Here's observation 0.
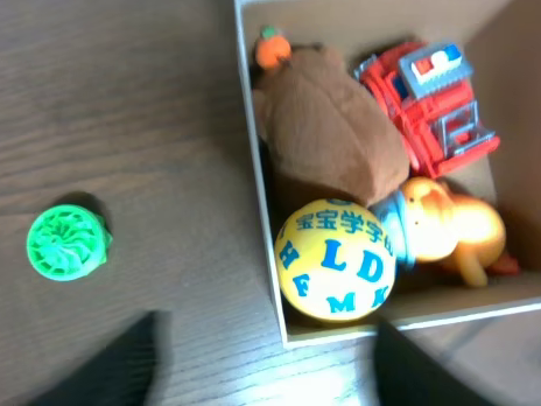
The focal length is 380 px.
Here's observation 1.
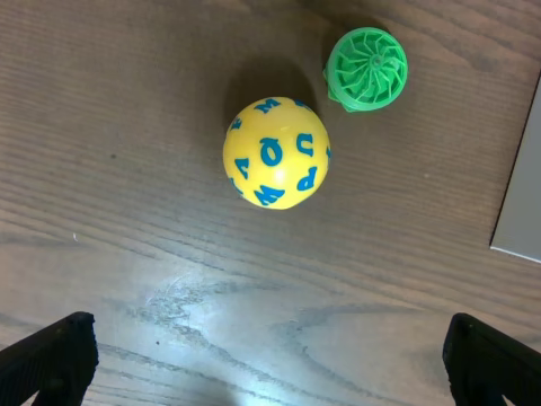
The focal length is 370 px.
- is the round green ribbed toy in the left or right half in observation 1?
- right
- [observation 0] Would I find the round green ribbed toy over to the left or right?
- left
